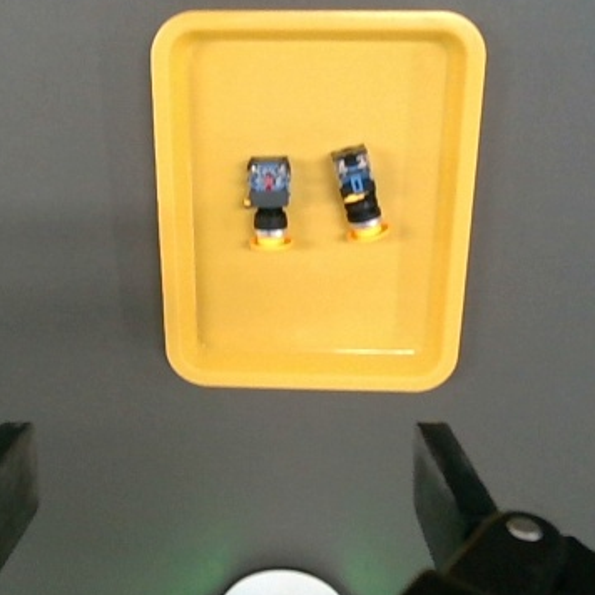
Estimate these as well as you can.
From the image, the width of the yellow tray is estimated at 266 mm.
